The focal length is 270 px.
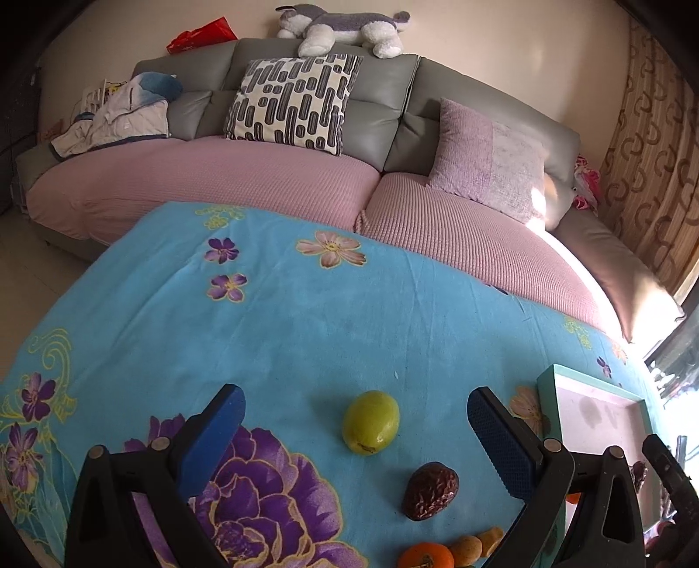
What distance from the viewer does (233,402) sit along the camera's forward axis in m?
0.092

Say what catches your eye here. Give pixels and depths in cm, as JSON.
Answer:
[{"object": "dark date", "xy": [430, 491], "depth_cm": 13.9}, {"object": "blue cloth", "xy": [271, 323], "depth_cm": 23.4}, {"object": "green fruit", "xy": [370, 423], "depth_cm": 16.4}]

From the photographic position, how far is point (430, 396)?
22.0cm

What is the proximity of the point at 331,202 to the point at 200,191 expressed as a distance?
260 millimetres

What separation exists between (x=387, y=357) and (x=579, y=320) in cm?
46.8

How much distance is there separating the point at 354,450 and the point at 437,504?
69mm

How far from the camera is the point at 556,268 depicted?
492 millimetres

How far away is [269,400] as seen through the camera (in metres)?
0.185

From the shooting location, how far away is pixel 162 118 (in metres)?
0.689

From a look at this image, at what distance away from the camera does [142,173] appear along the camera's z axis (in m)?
0.442

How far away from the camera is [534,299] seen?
406mm

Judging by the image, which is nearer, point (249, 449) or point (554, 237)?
point (249, 449)

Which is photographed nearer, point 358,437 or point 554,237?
point 358,437

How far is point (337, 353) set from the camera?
23.0cm

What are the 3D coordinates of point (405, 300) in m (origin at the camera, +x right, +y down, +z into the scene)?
(0.058, -0.009, 0.300)

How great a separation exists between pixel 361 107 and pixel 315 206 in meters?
0.596

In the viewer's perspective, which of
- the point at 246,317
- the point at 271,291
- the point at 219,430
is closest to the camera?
the point at 219,430

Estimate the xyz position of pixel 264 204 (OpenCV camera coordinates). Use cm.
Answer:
(-15.6, -18.0, 42.1)
